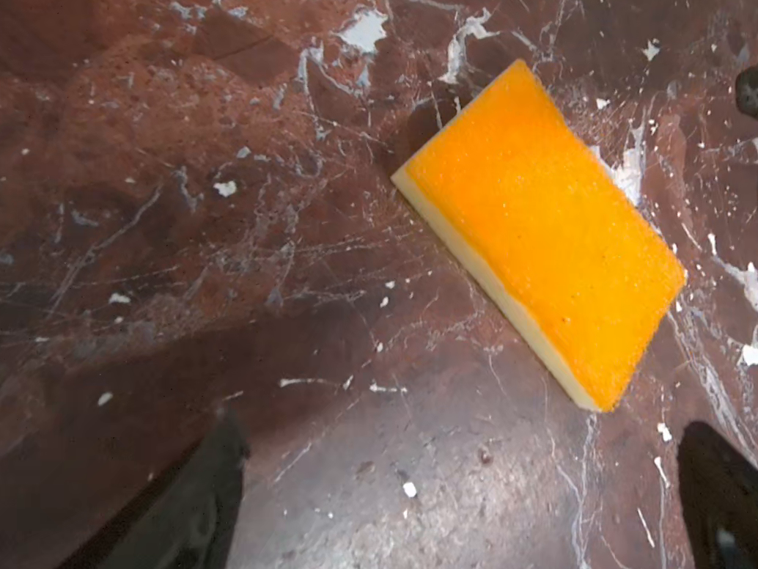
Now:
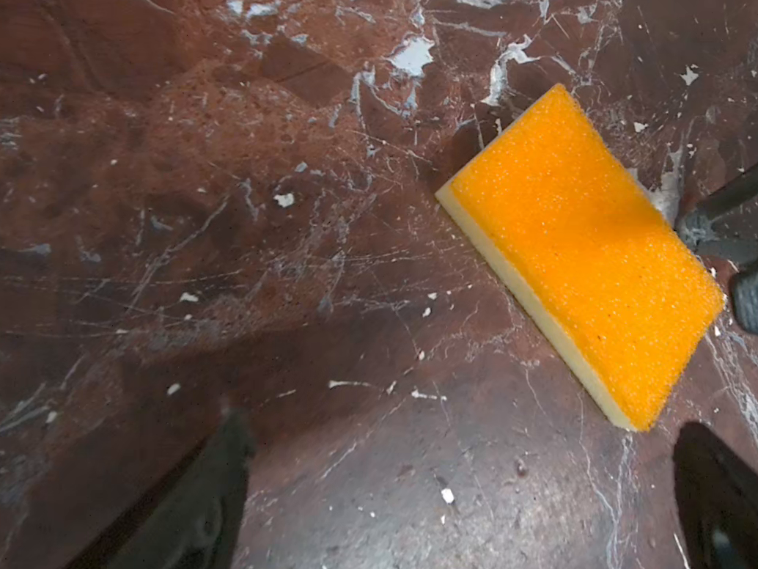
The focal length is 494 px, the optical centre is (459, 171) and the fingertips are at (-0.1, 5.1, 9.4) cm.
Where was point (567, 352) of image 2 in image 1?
[531, 335]
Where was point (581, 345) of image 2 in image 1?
[545, 328]
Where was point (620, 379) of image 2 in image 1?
[584, 360]
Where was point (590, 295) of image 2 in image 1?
[553, 277]
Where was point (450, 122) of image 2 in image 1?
[406, 101]
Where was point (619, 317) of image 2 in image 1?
[582, 298]
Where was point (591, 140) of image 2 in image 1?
[553, 118]
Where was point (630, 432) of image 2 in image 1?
[594, 412]
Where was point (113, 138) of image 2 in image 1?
[23, 124]
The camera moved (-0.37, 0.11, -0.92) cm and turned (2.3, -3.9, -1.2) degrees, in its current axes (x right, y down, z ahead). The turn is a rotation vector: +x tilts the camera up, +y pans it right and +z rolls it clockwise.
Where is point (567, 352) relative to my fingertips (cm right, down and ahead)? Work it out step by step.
Same point in image 1: (531, 335)
Lens distortion: small, but non-square pixels can throw off triangulation
Estimated depth ≈ 19.2 cm
Right of the camera ≈ 4.2 cm
Down from the camera ≈ 6.6 cm
Offset = (right, down, depth) - fingertips = (4.2, 6.6, 19.2) - (-0.1, 5.1, 9.4) = (4.3, 1.5, 9.8) cm
Between the fingers? no
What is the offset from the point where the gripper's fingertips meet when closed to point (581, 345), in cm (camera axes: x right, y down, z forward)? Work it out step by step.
Same point in image 1: (545, 328)
Lens distortion: small, but non-square pixels can throw off triangulation
Estimated depth ≈ 18.6 cm
Right of the camera ≈ 4.6 cm
Down from the camera ≈ 6.1 cm
Offset = (right, down, depth) - fingertips = (4.6, 6.1, 18.6) - (-0.1, 5.1, 9.4) = (4.7, 1.0, 9.2) cm
Between the fingers? no
